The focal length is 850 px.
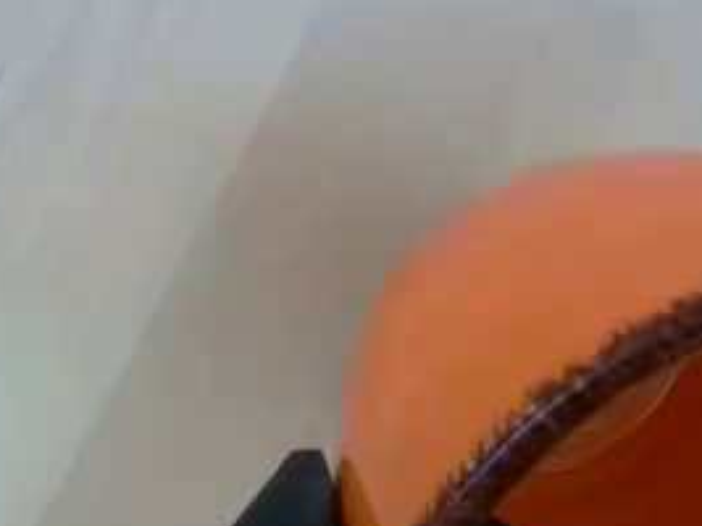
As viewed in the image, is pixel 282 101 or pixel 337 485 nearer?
pixel 337 485

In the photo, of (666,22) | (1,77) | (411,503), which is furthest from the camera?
(666,22)

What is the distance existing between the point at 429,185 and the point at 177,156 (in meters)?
0.060

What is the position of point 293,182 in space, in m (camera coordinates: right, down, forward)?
(-0.014, -0.018, 0.201)

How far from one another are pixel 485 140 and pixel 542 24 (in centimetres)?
2.9

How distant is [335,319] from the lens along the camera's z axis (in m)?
0.206

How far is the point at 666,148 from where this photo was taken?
215 mm

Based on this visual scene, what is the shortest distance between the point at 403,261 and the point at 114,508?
9.4 cm

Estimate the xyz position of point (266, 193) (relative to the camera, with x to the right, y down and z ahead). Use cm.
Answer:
(-2.0, -1.6, 20.0)

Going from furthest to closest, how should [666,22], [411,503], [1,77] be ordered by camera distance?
[666,22] → [1,77] → [411,503]

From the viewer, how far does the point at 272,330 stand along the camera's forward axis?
0.670 ft

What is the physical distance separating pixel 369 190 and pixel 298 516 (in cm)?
13.0

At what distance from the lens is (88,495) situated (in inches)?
7.93

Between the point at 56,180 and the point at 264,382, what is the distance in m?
0.068

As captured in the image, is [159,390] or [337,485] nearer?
[337,485]

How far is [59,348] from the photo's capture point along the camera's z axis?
196 mm

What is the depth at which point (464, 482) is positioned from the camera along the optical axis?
0.069 metres

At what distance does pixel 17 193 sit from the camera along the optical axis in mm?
190

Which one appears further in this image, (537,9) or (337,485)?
(537,9)

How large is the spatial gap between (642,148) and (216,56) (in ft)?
0.339

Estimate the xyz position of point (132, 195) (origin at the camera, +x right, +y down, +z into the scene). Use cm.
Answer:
(-5.1, -1.5, 19.5)

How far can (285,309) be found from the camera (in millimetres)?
204

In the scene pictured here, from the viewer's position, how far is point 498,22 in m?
0.204
